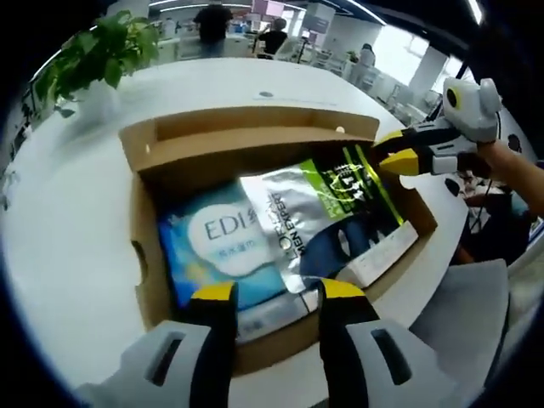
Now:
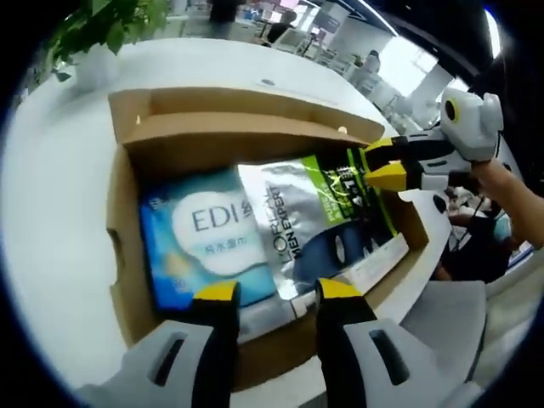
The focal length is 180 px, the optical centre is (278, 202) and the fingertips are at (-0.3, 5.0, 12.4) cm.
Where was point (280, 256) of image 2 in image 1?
[286, 254]
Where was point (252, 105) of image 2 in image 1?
[251, 120]
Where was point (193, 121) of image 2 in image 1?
[197, 142]
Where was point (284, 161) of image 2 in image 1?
[284, 167]
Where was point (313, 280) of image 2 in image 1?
[318, 276]
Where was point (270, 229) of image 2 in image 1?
[275, 231]
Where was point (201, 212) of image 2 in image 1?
[212, 222]
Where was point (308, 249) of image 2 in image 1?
[312, 246]
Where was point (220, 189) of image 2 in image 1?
[227, 201]
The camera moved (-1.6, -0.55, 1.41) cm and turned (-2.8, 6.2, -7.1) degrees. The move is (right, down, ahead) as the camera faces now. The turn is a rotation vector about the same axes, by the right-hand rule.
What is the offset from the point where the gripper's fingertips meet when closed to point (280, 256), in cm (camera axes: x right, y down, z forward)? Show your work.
In image 1: (286, 254)
Lens distortion: small
With the camera's turn undone = (286, 254) rotated by (2.8, -6.2, 7.1) degrees = (261, 244)
Disparity in x = 261 - 280 = -19 px
Pixels from centre = 261 - 278 = -17 px
Depth = (focal length * move right - pixels from centre * move ahead) / disparity = (180 * (-1.6) - (-17) * 1.41) / (-19) = (-288 - (-23.97)) / (-19) = -264.03 / (-19) = 13.9 cm
Right of the camera = (x - centre x) * depth / focal length = (280 - 278) * 13.9 / 180 = 0.2 cm
Down from the camera = (y - centre y) * depth / focal length = (256 - 202) * 13.9 / 180 = 4.2 cm
Offset = (right, down, depth) - fingertips = (0.2, 4.2, 13.9) - (-0.3, 5.0, 12.4) = (0.5, -0.8, 1.5) cm
Between the fingers? maybe
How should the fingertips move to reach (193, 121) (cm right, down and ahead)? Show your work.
In image 1: (197, 142)
Lens distortion: too large to triangulate
Depth by eye ~ 14.8 cm
Right of the camera ~ -8.3 cm
Down from the camera ~ -7.9 cm
Offset = (right, down, depth) - fingertips = (-8.3, -7.9, 14.8) - (-0.3, 5.0, 12.4) = (-8.0, -12.9, 2.4) cm
Between the fingers? no
